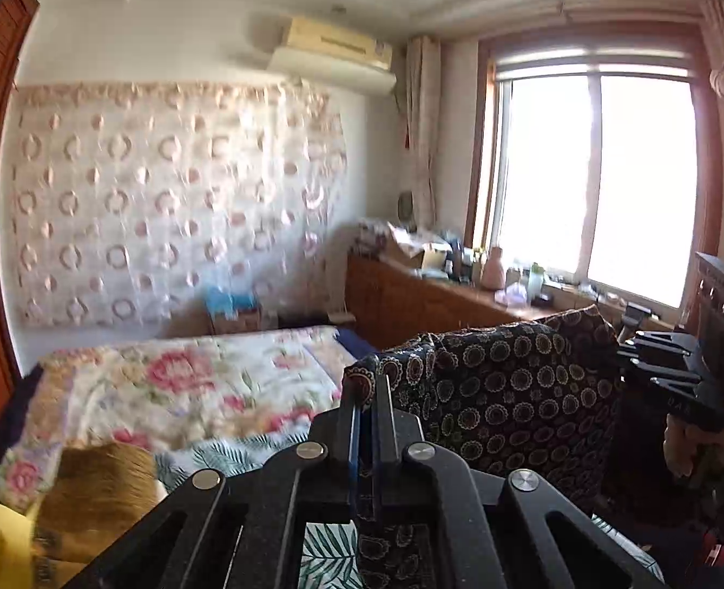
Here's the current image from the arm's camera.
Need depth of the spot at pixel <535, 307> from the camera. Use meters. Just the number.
1.44
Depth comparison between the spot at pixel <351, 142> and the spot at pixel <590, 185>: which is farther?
spot at pixel <351, 142>
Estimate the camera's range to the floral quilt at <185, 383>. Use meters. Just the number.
0.99
